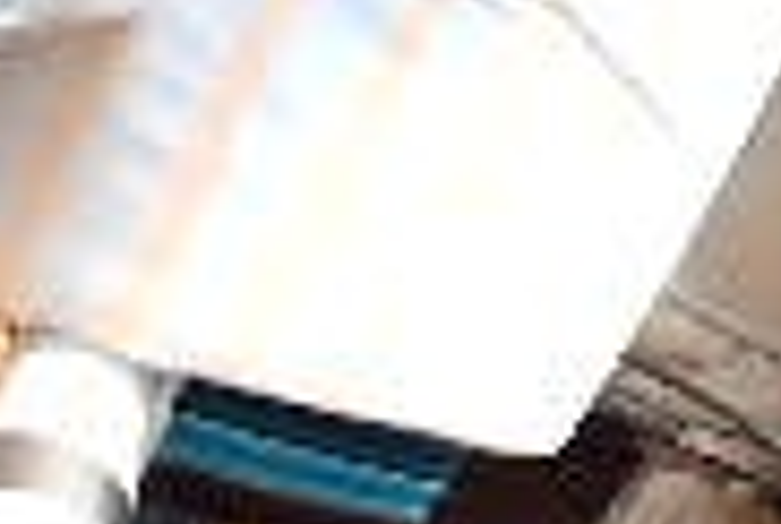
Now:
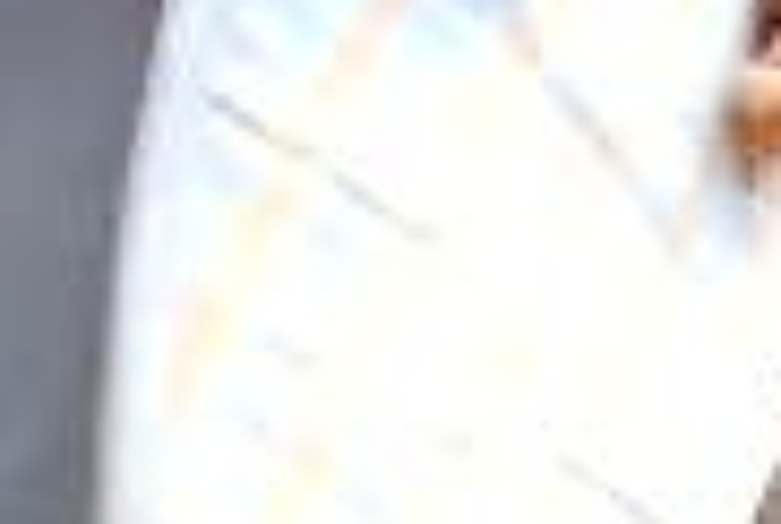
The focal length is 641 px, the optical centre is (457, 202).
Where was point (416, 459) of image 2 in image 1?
out of view
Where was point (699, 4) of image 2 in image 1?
out of view
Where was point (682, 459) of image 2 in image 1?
[675, 38]
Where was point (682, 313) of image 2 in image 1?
out of view
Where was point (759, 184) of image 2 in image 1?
out of view
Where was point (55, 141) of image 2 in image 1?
out of view
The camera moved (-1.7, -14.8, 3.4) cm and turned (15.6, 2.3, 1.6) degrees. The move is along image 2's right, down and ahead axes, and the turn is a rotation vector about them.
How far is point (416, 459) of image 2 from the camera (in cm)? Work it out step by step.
Same point in image 1: out of view, so can't triangulate
Depth: about 28.8 cm
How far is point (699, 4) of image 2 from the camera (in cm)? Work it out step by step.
Same point in image 1: out of view, so can't triangulate
Depth: about 34.0 cm
